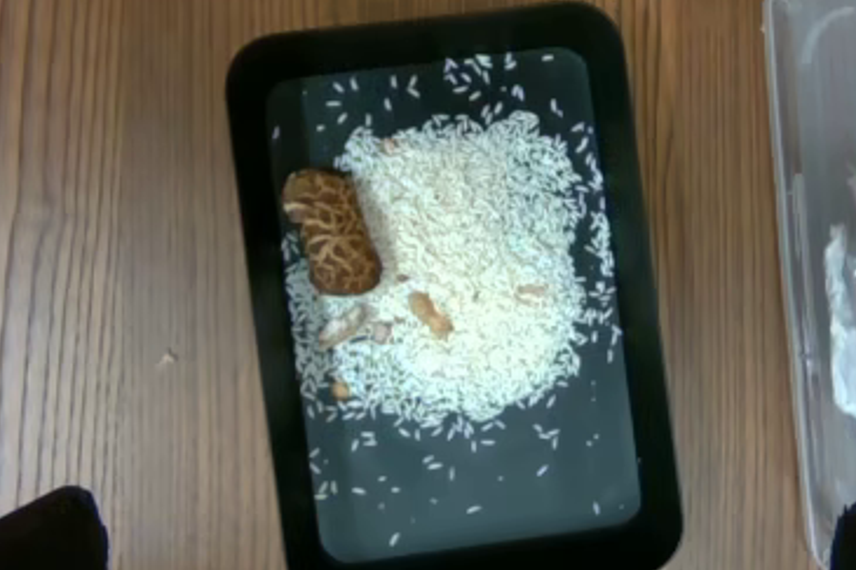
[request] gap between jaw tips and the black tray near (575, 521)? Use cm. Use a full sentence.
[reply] Distance from the claw tips to the black tray near (575, 521) is estimated at 32.0 cm.
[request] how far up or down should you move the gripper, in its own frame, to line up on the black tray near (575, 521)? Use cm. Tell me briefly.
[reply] Shift 22.2 cm down.
